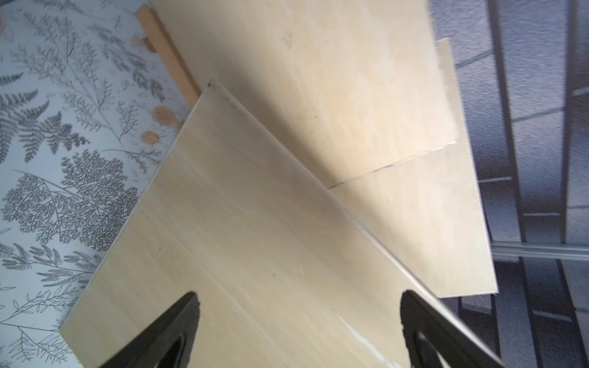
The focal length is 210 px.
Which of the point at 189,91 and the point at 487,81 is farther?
the point at 487,81

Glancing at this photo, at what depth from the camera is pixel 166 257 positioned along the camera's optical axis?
0.201 m

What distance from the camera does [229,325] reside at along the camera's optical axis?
0.191 meters

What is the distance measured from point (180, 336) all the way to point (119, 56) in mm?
363

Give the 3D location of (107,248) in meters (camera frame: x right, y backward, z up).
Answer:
(-0.235, -0.256, -0.077)

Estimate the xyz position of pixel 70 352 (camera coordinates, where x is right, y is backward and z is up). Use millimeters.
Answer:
(-248, -225, -173)

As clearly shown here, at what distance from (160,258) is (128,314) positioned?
7.0 cm

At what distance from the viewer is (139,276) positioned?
0.682 feet

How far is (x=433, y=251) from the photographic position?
409mm

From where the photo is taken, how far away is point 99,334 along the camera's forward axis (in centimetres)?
21.8

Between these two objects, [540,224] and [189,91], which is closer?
[189,91]

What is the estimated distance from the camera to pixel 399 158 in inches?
11.41

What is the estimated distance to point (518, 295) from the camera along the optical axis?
26.32 inches

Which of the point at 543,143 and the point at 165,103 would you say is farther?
the point at 543,143

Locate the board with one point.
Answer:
[255,254]

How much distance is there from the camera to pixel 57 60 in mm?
245

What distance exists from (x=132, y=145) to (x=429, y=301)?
1.207 ft

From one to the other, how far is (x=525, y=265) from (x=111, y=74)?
1176 millimetres
